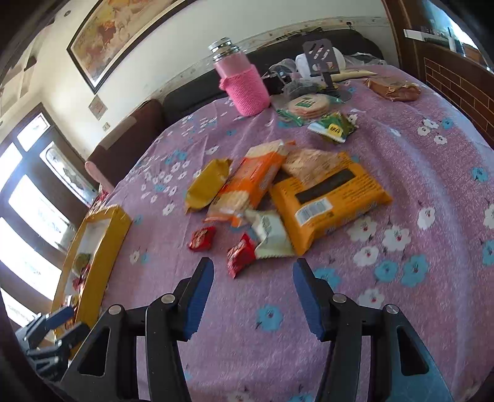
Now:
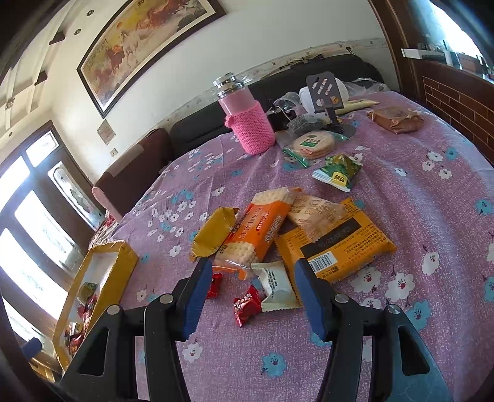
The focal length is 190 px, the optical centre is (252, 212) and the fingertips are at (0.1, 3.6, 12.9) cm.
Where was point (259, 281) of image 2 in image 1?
[253, 228]
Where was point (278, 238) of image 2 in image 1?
[272, 187]
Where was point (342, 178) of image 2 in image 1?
[338, 130]
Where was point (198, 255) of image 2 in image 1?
[191, 207]
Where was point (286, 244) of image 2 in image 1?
[280, 192]
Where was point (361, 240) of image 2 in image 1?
[357, 188]
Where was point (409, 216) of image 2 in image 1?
[405, 173]
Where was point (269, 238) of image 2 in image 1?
[263, 186]
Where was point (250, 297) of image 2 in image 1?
[244, 244]
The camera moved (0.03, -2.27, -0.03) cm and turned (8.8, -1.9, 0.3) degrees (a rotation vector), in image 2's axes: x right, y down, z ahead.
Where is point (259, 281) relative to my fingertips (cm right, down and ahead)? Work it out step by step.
Match in image 1: (253, 228)
Lens distortion: too large to triangulate
Estimated depth ~ 18.2 cm
Right of the camera ~ 0.7 cm
Down from the camera ~ 6.9 cm
From the fingertips = (right, down, depth) - fingertips = (0.7, 6.9, 18.2) - (0.1, 3.6, 12.9) = (0.6, 3.3, 5.3) cm
If I closed now, would that point be between the fingertips? no
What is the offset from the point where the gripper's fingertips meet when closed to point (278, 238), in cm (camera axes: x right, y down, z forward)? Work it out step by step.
Match in image 1: (272, 187)
Lens distortion: small
Corrected for the turn = (272, 187) rotated by (-8.8, 1.9, -0.3) degrees = (278, 216)
Parallax in y = 216 - 238 = -22 px
Pixels from centre = 216 - 212 = 4 px
Depth = (focal length * move down - pixels from centre * move ahead) / parallax = (190 * (-2.27) - 4 * (-0.03)) / (-22) = (-431.3 - (-0.12)) / (-22) = -431.18 / (-22) = 19.6 cm
Right of the camera = (x - centre x) * depth / focal length = (278 - 252) * 19.6 / 190 = 2.7 cm
Down from the camera = (y - centre y) * depth / focal length = (238 - 212) * 19.6 / 190 = 2.7 cm
From the fingertips = (right, down, depth) - fingertips = (2.7, 2.7, 19.6) - (0.1, 3.6, 12.9) = (2.6, -0.9, 6.7) cm
If I closed now, would that point be between the fingertips? no
